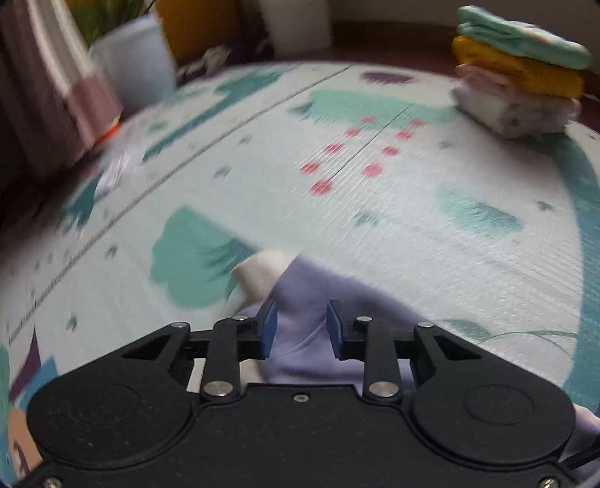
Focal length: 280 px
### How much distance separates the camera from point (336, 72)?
0.65 m

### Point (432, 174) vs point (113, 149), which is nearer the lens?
Point (432, 174)

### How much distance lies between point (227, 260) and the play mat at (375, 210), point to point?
0.16 m

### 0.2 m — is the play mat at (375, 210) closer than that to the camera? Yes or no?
No

